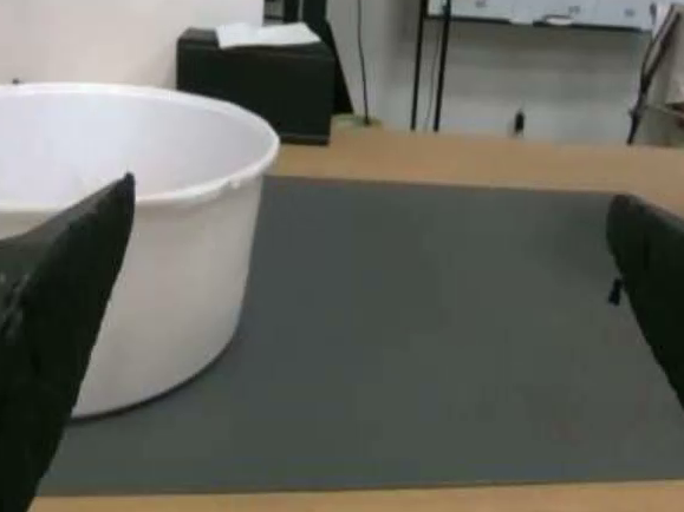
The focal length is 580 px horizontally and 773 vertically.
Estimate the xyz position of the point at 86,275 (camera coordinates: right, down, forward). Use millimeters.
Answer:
(-46, 3, 102)

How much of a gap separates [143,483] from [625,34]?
11.388 ft

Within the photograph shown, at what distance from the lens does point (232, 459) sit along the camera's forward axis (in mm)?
284

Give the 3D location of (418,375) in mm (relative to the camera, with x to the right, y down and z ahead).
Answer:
(47, 54, 356)

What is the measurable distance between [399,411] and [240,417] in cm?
8.8

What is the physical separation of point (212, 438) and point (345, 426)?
0.070m

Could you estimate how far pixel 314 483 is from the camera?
278mm

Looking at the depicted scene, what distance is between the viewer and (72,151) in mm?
417

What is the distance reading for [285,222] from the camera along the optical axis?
0.527m

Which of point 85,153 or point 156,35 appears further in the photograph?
point 156,35

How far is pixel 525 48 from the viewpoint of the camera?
309.2cm

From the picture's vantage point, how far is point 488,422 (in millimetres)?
327

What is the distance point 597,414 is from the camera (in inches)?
13.65

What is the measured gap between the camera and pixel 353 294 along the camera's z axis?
42.8 centimetres

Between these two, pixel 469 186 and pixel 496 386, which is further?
pixel 469 186

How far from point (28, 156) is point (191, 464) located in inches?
9.13

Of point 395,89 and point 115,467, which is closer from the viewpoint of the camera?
point 115,467
